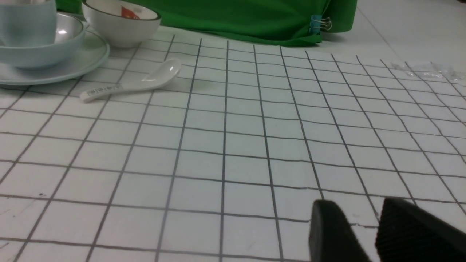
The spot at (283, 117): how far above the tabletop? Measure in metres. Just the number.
0.000

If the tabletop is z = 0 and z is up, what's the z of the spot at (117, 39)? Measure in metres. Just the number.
0.020

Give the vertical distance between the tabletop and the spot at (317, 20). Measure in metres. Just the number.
0.042

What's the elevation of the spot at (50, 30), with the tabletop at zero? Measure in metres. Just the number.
0.055

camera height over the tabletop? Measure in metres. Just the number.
0.230

